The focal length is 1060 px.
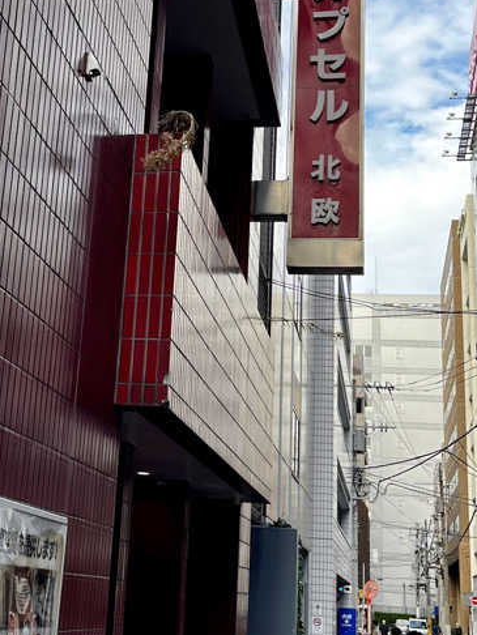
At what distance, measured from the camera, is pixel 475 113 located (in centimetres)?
7765

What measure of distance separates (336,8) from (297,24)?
1.78ft

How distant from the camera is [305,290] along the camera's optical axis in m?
28.2

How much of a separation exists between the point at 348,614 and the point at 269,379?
31543 mm

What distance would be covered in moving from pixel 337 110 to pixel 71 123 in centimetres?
744

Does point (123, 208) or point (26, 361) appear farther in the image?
point (123, 208)

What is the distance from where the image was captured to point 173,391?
24.1ft

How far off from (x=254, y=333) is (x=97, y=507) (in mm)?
5051

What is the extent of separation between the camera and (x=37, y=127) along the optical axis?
5.74 metres

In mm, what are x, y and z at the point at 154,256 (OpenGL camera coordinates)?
(-587, 427, -7414)

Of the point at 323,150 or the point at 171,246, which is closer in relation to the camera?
the point at 171,246

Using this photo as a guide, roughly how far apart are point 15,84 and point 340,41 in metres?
8.84

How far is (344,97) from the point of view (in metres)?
13.4

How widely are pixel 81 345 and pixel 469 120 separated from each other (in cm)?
7659

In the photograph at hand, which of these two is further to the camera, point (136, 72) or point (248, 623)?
point (248, 623)

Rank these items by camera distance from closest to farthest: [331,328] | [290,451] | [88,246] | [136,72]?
[88,246]
[136,72]
[290,451]
[331,328]

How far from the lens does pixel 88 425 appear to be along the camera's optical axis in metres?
6.94

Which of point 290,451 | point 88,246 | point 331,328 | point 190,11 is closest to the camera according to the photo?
point 88,246

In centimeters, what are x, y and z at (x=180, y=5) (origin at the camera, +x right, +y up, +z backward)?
(-66, 363, -1211)

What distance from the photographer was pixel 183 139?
768 centimetres

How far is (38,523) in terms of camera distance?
577 centimetres

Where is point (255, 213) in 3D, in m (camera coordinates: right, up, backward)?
(0.23, 1.43, -14.58)

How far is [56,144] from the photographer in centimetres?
614
